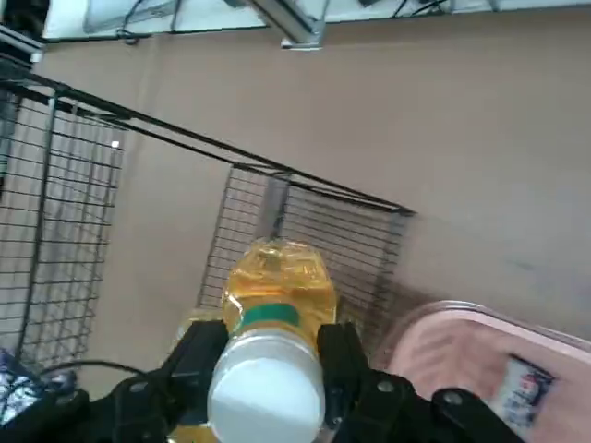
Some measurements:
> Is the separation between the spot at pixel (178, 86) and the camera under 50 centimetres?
No
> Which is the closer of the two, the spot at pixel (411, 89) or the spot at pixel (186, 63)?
The spot at pixel (411, 89)
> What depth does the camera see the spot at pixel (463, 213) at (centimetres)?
44.5 centimetres
